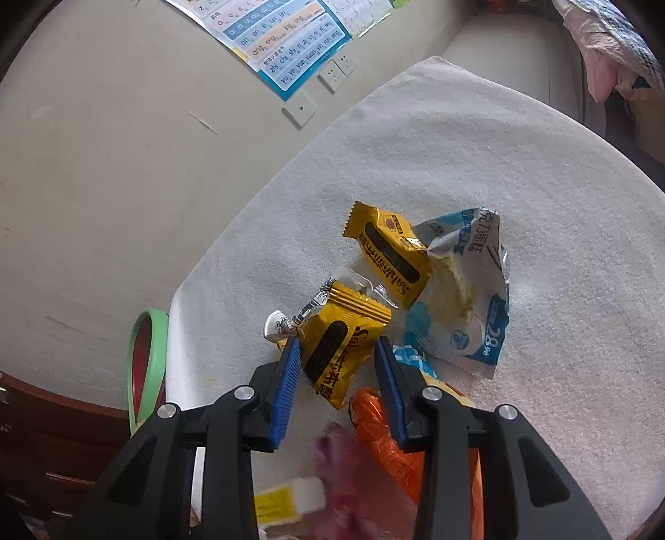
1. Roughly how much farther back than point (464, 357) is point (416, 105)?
11.1 cm.
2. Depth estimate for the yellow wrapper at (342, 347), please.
12.1 cm.
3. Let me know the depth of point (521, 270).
13.3 cm.
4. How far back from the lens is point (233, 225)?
34.6 cm.
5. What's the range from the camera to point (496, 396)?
11.5 cm.
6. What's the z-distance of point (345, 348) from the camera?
12.1 cm.
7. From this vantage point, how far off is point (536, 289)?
12.3 cm.
